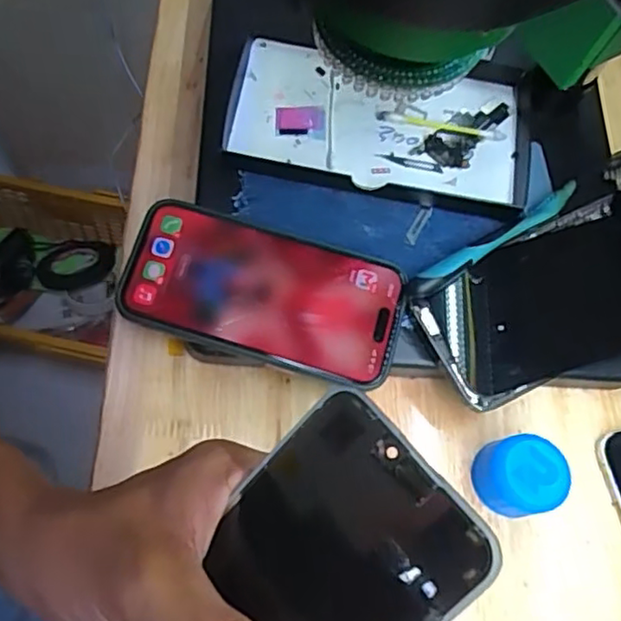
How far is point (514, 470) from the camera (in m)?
0.313
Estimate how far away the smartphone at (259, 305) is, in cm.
34.1
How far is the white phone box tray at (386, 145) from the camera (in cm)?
38.2
